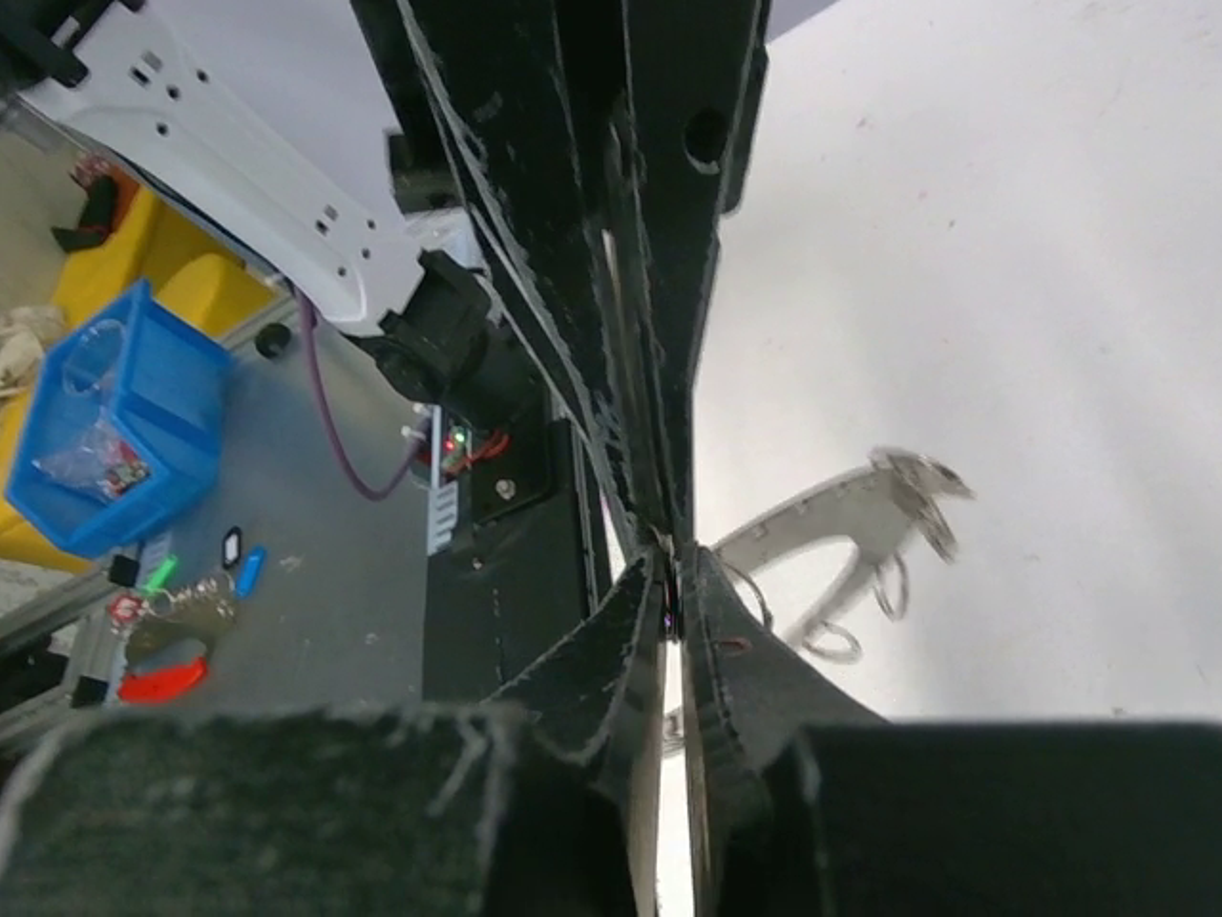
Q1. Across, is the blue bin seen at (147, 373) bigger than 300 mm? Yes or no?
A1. no

